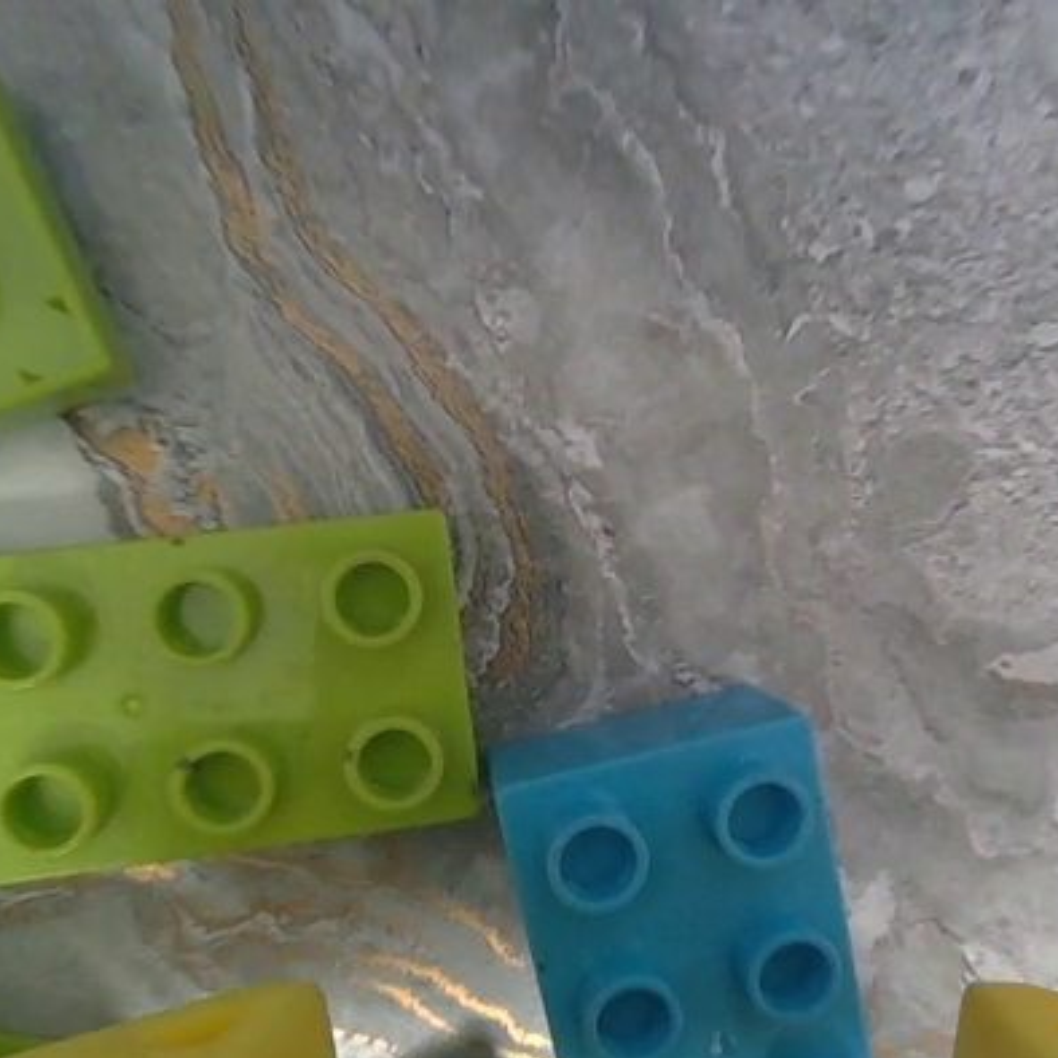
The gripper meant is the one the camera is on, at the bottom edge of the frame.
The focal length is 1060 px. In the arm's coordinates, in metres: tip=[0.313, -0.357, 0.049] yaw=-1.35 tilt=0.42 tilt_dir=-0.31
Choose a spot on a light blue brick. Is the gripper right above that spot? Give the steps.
Light blue brick: at (696, 914)
Where the gripper would land: (628, 1012)
Error right in the image ≈ 0.007 m
Error up in the image ≈ 0.009 m
Image right, in the arm's axes = (cos(yaw), sin(yaw)) = (cos(-1.35), sin(-1.35)) = (0.219, -0.976)
Image up, in the arm's axes = (-sin(yaw), cos(yaw)) = (0.976, 0.219)
Move = error right · image right + error up · image up = 0.007 · (0.219, -0.976) + 0.009 · (0.976, 0.219) = (0.010, -0.005) m
Target = tip + move = (0.313, -0.357) + (0.010, -0.005) = (0.323, -0.362) m
Distance to move = √(0.010² + (-0.005)²) = 0.011 m
Lined up (within 0.02 m)? 0.011 < 0.02, so yes
